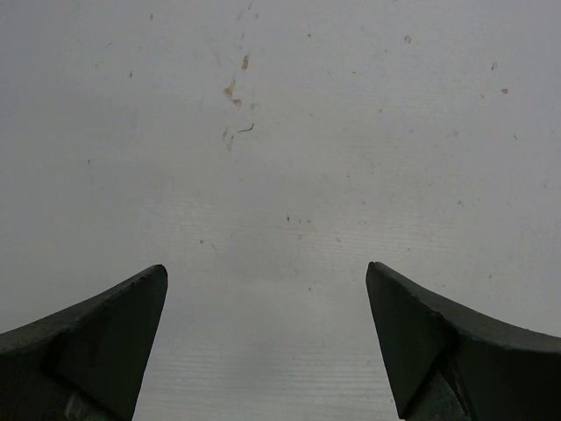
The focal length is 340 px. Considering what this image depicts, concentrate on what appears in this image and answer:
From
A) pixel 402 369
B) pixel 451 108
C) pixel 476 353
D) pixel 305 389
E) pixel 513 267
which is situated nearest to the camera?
pixel 476 353

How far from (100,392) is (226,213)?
0.213m

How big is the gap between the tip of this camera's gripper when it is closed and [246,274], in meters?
0.149

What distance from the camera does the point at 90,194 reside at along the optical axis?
0.973 ft

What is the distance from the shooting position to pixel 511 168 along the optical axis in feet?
1.048

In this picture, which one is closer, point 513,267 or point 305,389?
point 305,389

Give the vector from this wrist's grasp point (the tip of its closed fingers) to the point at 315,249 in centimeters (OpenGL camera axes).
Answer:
(3.3, -0.7, -15.0)

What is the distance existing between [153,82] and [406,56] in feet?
0.799

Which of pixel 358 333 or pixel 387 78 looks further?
pixel 387 78

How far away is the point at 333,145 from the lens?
1.031 feet

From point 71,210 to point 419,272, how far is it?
308 millimetres

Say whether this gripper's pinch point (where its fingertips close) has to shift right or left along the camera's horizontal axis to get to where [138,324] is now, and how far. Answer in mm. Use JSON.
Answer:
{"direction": "left", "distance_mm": 43}

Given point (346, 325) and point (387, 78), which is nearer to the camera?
point (346, 325)

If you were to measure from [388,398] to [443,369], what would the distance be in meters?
0.237

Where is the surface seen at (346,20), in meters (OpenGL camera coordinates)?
(0.060, 0.191, -0.336)

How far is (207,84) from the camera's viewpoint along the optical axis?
31.8 cm

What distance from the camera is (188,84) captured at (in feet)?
1.040

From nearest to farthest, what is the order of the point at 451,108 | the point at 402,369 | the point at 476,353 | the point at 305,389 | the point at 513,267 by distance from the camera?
1. the point at 476,353
2. the point at 402,369
3. the point at 305,389
4. the point at 513,267
5. the point at 451,108

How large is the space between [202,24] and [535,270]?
386 millimetres

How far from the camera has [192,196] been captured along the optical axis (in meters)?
0.301

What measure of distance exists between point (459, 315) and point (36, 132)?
35.8 centimetres

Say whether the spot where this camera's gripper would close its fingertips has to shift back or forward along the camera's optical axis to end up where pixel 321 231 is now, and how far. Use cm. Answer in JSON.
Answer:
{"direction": "forward", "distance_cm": 15.3}

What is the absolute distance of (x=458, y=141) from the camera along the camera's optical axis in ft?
1.053

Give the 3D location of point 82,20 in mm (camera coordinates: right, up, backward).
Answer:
(-194, 184, -322)

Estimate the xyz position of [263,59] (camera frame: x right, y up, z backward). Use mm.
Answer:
(-22, 147, -324)

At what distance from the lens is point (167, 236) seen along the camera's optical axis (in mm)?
294

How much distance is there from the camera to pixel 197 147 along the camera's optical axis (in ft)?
1.009
